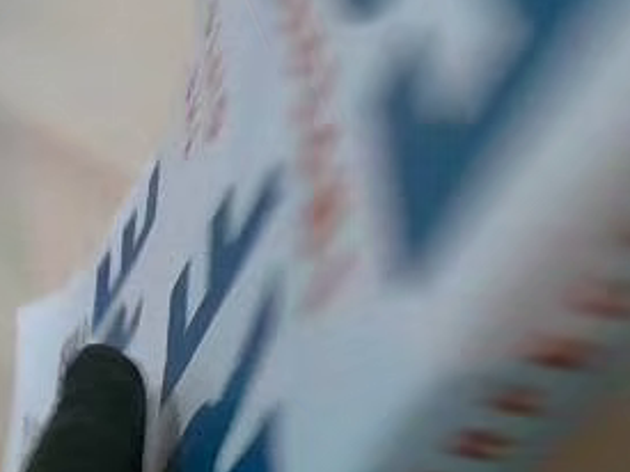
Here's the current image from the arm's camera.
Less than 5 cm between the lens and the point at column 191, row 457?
No

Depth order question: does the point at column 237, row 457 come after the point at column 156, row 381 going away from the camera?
No

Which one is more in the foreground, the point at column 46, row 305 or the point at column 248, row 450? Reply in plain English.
Closer: the point at column 248, row 450

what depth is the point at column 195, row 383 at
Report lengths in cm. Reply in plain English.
I'd say 8.9 cm.

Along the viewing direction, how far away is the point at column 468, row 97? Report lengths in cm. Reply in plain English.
5.8 cm or so.

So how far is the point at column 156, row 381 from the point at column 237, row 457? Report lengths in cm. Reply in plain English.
The distance is about 3.6 cm.

